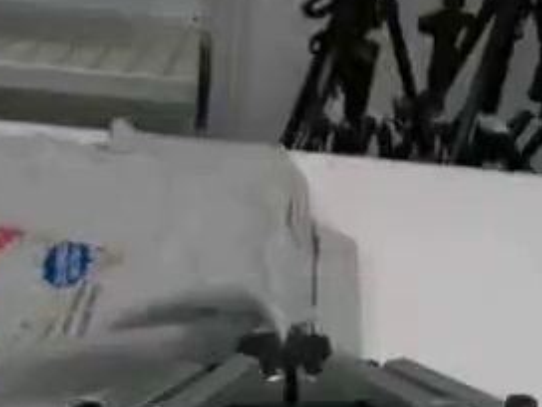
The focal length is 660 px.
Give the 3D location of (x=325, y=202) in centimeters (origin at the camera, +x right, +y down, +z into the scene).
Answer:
(4.9, -0.1, 59.4)

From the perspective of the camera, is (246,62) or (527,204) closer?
(527,204)

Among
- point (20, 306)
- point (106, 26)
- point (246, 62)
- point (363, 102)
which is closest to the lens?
point (20, 306)

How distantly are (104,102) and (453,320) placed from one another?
111.8 cm

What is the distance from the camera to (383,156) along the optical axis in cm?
118.6

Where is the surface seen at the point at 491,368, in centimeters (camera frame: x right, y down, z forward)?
(13.9, 10.4, 41.7)

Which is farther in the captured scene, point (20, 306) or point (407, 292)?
point (407, 292)

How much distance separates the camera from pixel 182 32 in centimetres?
129.9

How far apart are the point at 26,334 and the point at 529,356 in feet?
1.050

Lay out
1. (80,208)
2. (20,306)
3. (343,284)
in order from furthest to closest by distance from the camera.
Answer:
(80,208)
(343,284)
(20,306)

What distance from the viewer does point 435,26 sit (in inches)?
42.74

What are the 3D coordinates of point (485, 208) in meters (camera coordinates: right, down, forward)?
(0.199, 0.005, 0.616)

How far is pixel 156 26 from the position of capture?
1312 millimetres

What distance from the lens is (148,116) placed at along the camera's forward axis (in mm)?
1428

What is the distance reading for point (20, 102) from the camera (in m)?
1.429

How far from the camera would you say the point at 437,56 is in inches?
44.51

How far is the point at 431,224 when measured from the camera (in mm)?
578

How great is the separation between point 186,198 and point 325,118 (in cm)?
62.2

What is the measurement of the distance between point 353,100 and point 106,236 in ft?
2.137

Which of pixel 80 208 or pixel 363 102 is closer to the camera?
pixel 80 208

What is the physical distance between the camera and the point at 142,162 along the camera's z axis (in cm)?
62.7

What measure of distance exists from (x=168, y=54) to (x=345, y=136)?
0.345m

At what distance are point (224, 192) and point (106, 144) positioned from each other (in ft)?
0.486
